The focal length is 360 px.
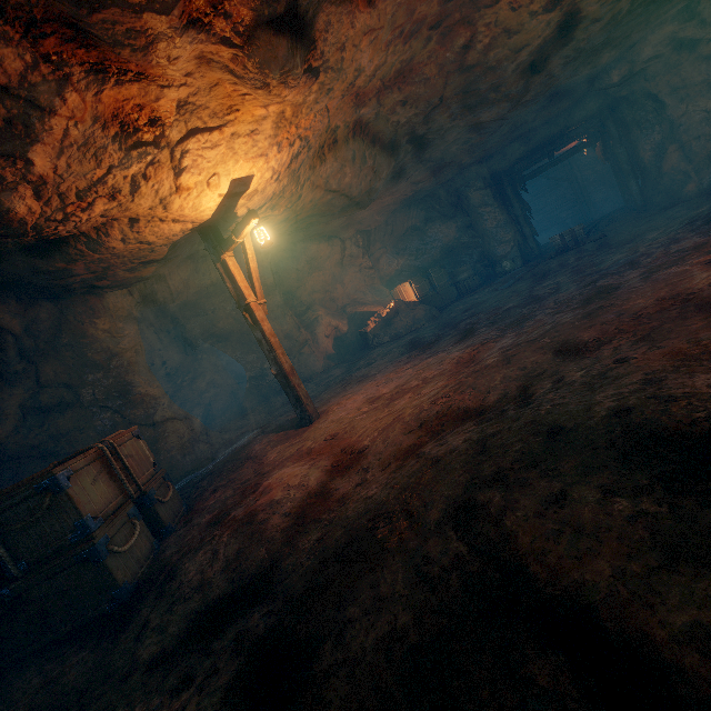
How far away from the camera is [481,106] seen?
8664 millimetres

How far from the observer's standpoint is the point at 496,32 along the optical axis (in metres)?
6.52

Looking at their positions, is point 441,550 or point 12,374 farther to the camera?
point 12,374

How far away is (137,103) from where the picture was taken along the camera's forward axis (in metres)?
4.03

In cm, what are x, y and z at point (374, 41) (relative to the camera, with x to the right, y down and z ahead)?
(30, -485, 549)

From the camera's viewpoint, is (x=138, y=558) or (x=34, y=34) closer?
(x=34, y=34)

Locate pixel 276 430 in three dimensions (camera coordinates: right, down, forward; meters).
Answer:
(-1.95, 1.84, 8.73)

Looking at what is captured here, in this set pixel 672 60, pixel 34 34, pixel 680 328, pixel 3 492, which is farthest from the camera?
pixel 672 60

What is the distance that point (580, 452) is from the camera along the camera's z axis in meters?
2.51

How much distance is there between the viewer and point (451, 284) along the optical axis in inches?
640

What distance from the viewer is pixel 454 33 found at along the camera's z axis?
6.40 meters

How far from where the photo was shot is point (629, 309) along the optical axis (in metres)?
4.89

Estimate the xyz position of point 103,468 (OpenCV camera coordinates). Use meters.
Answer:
(-3.38, 1.51, 4.77)

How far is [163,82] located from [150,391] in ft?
23.9

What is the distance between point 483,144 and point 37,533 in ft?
49.6

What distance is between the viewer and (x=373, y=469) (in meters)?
4.24

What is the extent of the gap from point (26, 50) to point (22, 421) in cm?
746

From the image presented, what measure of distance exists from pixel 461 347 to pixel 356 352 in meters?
8.71

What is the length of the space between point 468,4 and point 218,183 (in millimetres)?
5095

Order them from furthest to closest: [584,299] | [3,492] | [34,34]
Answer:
[584,299], [3,492], [34,34]

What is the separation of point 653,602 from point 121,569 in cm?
510

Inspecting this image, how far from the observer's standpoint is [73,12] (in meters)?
2.76

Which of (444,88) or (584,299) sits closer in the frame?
(584,299)
